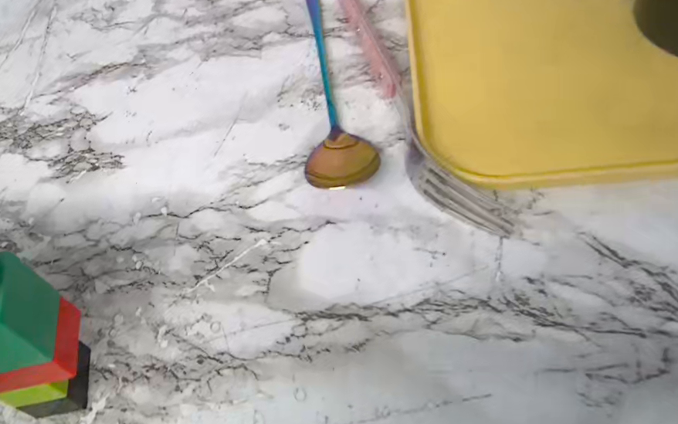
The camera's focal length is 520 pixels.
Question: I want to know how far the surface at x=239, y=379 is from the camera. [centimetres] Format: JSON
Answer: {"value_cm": 24.9}

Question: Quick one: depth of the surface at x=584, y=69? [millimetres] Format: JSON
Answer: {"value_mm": 318}

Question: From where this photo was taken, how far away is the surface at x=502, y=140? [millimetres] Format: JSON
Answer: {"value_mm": 301}

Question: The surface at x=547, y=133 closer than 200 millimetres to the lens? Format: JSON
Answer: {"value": false}

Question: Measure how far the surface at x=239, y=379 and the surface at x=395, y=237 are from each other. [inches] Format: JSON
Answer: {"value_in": 4.0}

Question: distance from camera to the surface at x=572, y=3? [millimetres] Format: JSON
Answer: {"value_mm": 346}

